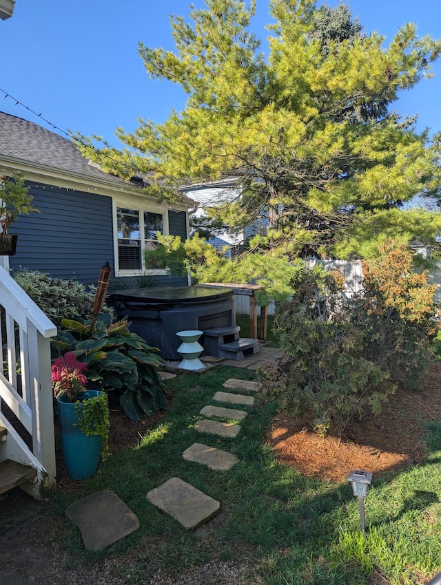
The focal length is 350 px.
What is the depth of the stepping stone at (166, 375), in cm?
457.4
